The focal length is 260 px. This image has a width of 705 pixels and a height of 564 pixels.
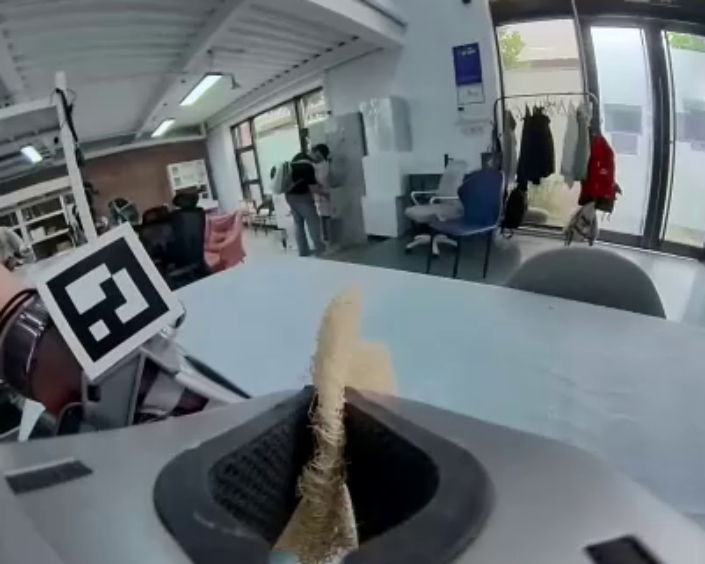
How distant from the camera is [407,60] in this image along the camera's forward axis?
2557 millimetres

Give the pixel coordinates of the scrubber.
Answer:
(327, 389)

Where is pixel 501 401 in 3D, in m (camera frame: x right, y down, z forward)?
(0.152, 0.122, 0.243)

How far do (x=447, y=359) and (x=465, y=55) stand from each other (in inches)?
133.79

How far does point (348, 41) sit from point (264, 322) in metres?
3.93

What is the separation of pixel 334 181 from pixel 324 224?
67.5cm

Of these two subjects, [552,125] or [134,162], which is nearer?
[552,125]

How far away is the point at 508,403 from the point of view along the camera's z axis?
0.24 meters

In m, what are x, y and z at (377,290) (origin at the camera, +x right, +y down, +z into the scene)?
(0.045, 0.016, 0.483)

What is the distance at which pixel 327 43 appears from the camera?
2.64 metres

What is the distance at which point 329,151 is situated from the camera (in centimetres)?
330.7

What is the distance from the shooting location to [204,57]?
223.8cm

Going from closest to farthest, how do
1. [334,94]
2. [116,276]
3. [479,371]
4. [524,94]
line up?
[116,276], [479,371], [524,94], [334,94]

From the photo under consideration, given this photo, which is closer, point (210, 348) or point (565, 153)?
point (210, 348)

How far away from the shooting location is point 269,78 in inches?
135.93

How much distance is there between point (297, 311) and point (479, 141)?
307.8cm

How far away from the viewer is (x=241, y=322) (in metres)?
0.42

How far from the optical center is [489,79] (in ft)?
7.31
